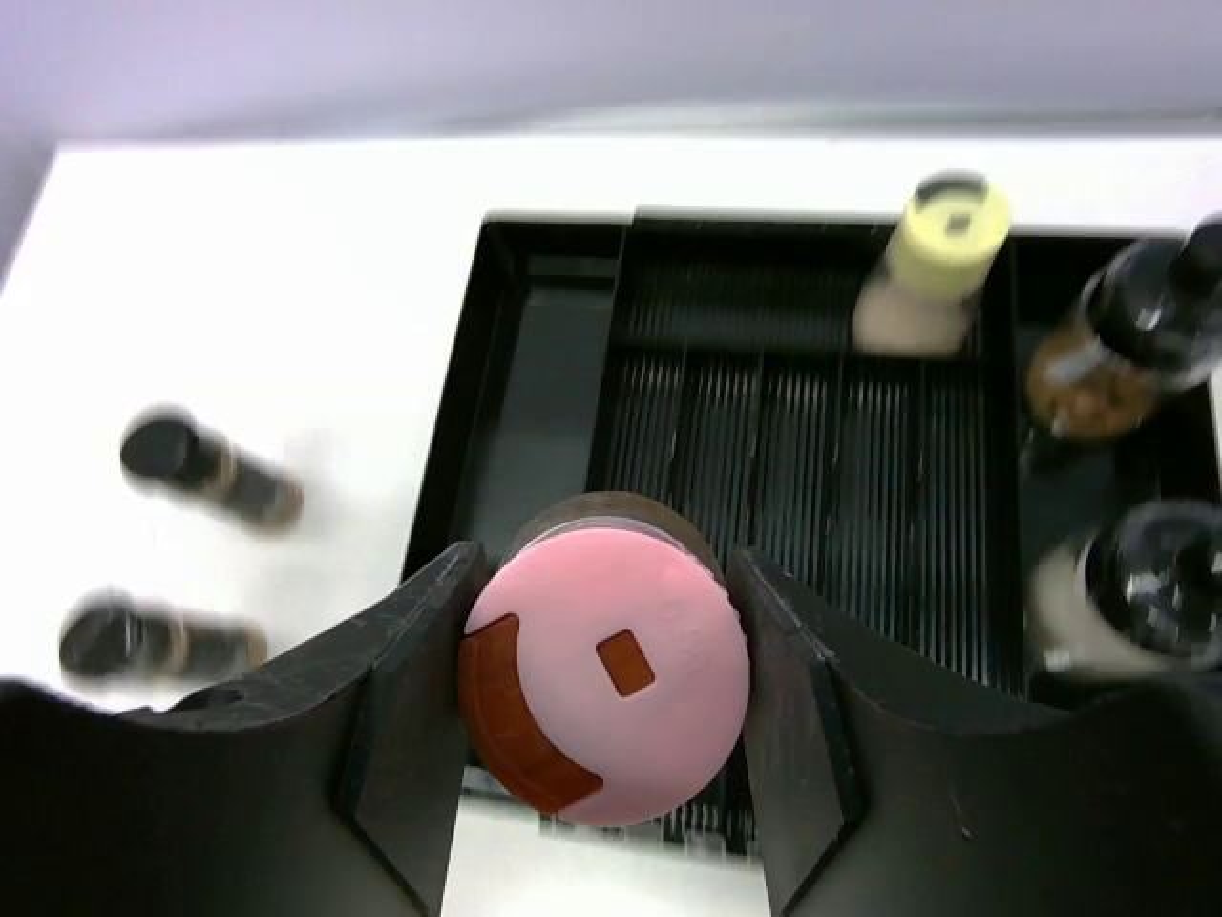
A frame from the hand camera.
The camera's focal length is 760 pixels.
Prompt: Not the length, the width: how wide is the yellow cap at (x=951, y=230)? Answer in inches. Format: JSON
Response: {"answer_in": 1.8}

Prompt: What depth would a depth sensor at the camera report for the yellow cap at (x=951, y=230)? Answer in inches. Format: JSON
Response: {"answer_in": 13.3}

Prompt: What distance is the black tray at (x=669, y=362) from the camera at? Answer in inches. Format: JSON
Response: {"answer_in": 17.1}

